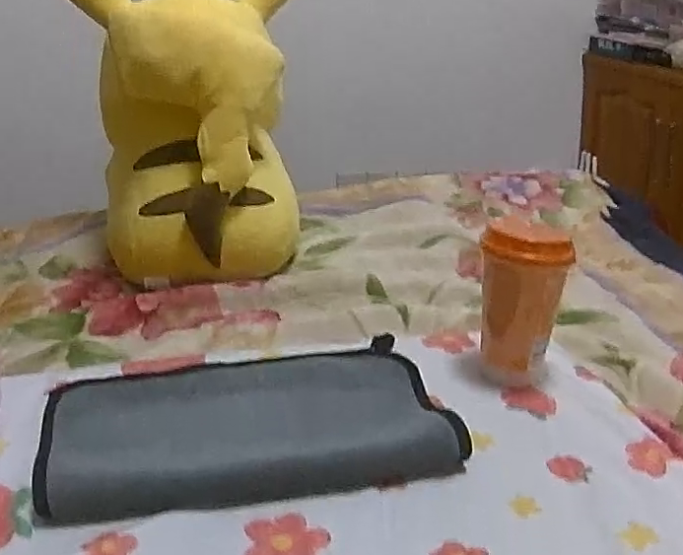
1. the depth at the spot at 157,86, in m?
0.765
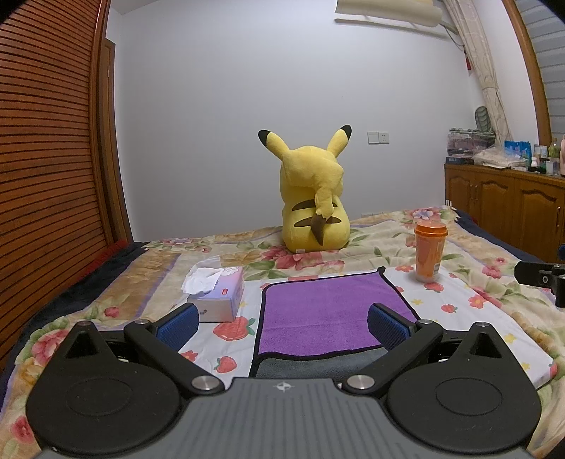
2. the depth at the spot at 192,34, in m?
1.402
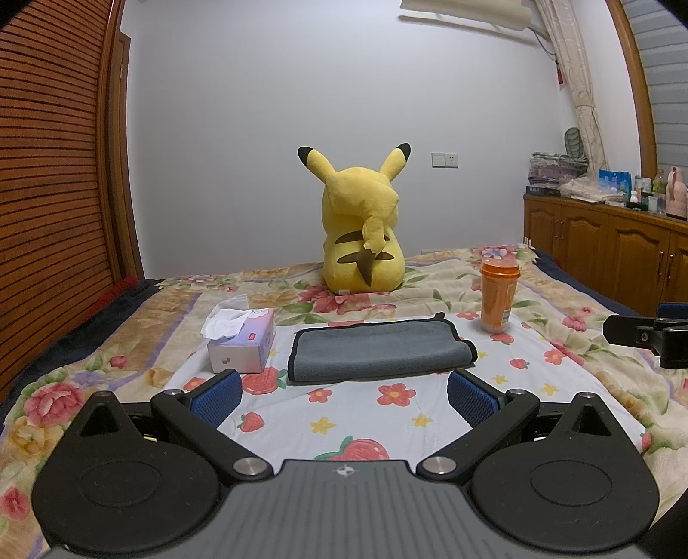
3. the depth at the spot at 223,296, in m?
0.906
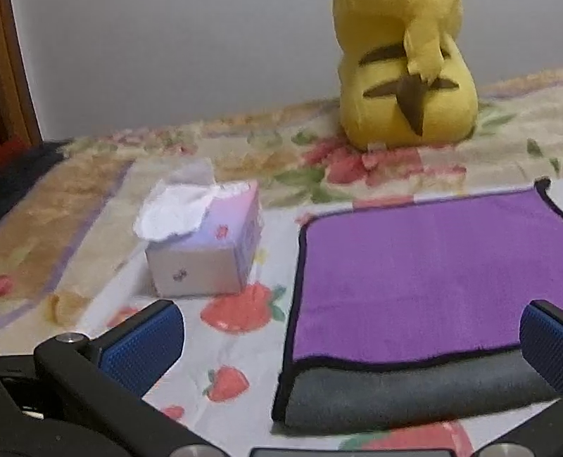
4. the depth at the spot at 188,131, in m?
1.075
